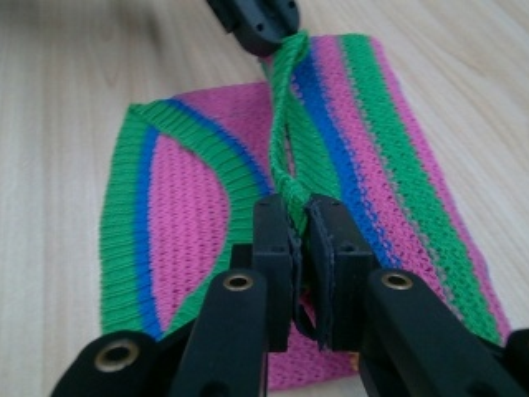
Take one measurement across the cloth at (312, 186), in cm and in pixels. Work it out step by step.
Physical span ~ 17.3 cm
Edge pixels: (110, 184), (445, 188)
Apparent span = sqrt((445 - 110)**2 + (188 - 184)**2) = 335 px
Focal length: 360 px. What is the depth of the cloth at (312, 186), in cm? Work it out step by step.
Distance = focal length * physical span / apparent span = 360 * 17.3 / 335 = 18.6 cm
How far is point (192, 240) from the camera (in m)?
0.17
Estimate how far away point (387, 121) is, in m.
0.20
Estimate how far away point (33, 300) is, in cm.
16.0
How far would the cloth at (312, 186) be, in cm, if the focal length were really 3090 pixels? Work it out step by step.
Distance = focal length * physical span / apparent span = 3090 * 17.3 / 335 = 159.6 cm
